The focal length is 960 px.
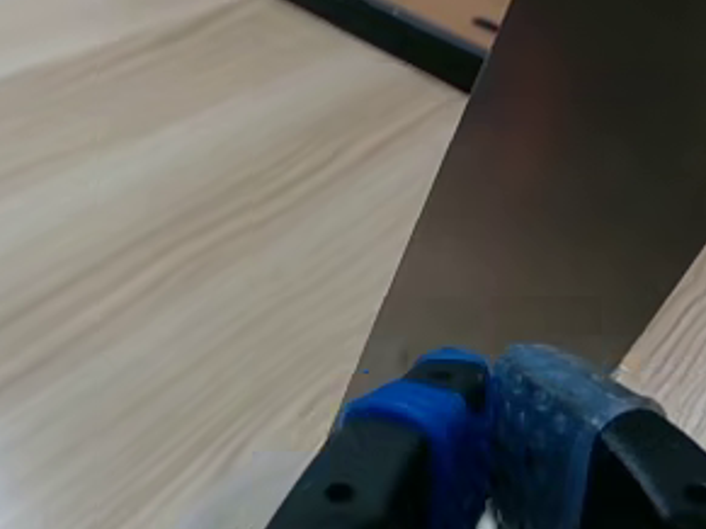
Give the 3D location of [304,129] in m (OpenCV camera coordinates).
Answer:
(-0.025, -0.072, 0.527)

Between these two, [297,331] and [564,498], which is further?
[297,331]

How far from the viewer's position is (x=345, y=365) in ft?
1.271

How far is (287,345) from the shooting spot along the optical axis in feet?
1.277

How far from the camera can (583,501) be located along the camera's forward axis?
0.099m

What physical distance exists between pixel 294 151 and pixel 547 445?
16.22 inches

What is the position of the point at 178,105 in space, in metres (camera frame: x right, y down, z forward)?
(-0.091, -0.082, 0.518)

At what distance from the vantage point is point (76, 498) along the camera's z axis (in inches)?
12.16

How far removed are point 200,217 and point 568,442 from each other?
0.358 metres

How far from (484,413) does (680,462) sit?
0.034 meters

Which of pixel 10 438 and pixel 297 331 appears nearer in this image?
pixel 10 438

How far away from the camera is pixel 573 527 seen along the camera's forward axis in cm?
10.2

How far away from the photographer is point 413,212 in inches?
19.21

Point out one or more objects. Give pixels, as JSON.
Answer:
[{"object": "plate", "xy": [699, 23]}]

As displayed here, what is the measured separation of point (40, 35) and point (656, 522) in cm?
52.1

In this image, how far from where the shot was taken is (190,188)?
46.2 centimetres

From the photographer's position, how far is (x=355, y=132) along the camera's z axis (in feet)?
1.770
